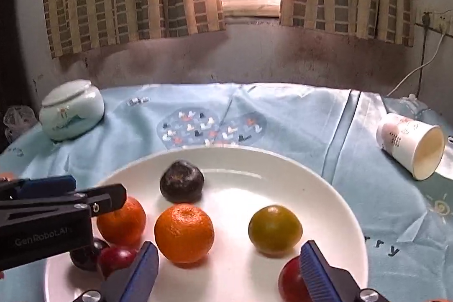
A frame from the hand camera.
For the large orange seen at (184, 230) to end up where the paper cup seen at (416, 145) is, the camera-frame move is 24.4 centimetres right, 7.5 centimetres up and 5.6 centimetres forward.
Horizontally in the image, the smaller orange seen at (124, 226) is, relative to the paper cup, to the left.
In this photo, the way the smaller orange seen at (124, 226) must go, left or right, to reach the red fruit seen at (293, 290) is right.
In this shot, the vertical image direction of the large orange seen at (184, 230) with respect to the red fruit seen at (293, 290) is up.
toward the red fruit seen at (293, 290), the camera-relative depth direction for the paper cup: closer
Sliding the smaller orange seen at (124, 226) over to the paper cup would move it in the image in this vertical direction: up.
